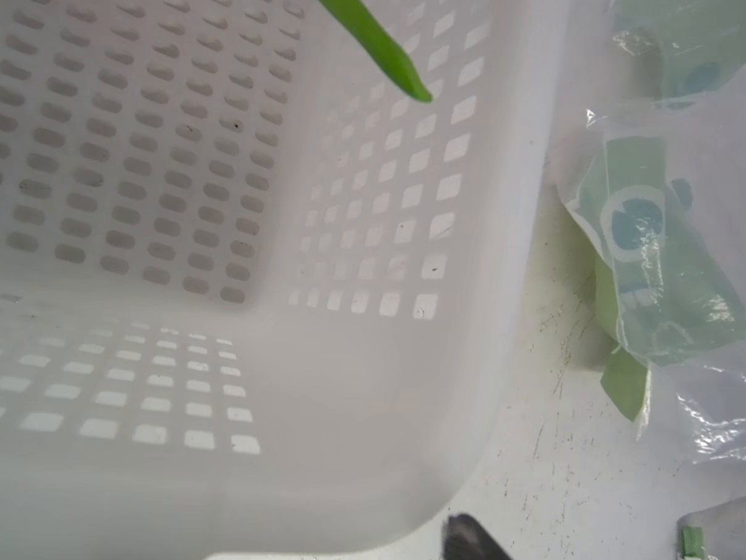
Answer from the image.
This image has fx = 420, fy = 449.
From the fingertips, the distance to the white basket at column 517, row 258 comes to 7.9 cm.
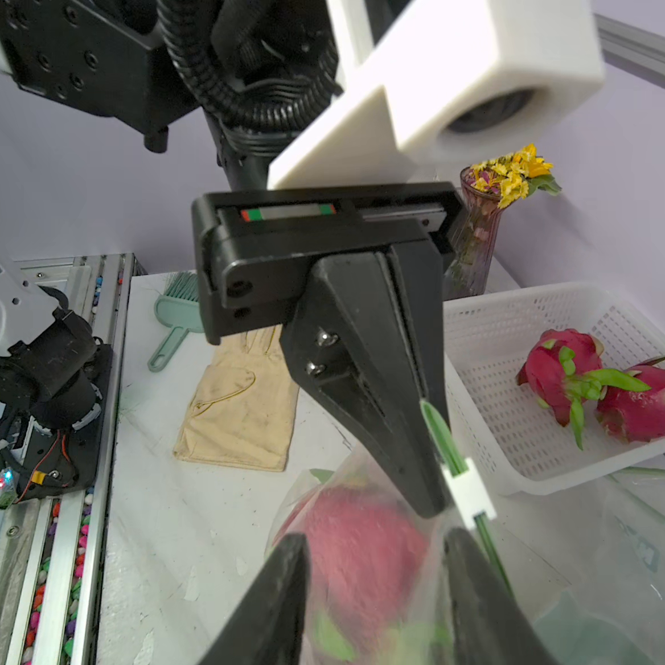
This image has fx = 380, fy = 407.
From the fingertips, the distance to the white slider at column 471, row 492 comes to 2.8 cm.
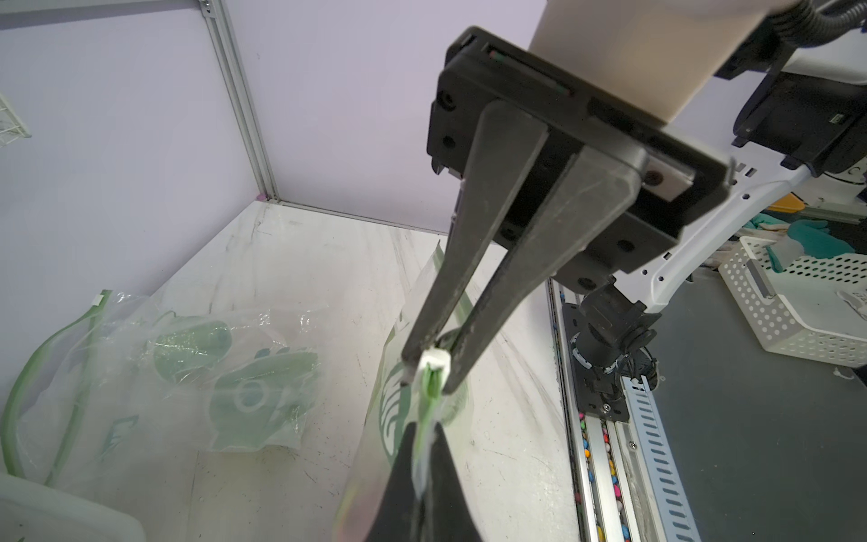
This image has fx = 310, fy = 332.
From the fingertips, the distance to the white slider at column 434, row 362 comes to 2.4 cm.
